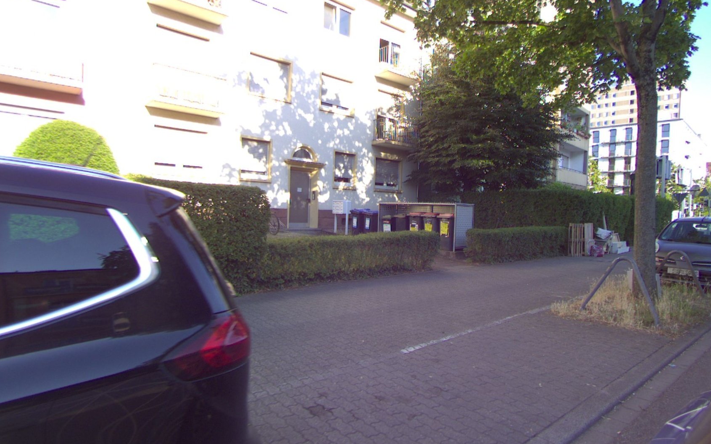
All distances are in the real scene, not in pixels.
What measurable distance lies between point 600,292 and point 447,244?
5.26 meters

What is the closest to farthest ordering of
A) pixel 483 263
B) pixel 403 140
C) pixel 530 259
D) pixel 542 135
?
pixel 483 263, pixel 530 259, pixel 542 135, pixel 403 140

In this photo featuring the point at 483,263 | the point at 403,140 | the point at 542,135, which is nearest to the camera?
the point at 483,263

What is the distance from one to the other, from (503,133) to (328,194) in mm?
7412

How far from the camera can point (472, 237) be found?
11.5 metres

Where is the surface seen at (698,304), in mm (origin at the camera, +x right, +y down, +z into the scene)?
(5519, 1283, 6879)

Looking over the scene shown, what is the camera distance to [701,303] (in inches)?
277

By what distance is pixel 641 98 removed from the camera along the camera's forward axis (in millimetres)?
7070

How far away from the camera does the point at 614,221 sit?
1765cm

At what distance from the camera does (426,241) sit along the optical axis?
32.1 feet

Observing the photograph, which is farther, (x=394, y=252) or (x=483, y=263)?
(x=483, y=263)

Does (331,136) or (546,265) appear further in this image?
(331,136)

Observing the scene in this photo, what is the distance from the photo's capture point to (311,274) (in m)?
7.76

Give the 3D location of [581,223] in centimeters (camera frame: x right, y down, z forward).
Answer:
(793, 6, 1487)

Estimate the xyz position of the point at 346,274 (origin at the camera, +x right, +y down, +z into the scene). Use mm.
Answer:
(-172, 1007, 8389)

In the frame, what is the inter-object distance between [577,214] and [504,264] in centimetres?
619

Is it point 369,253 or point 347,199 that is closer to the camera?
point 369,253

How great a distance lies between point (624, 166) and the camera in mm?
80881

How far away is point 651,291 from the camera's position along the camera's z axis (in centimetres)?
702

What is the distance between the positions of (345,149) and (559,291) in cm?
1133

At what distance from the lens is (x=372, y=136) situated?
18.4 meters

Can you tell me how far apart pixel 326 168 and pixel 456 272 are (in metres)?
8.68

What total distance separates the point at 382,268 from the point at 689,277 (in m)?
6.12
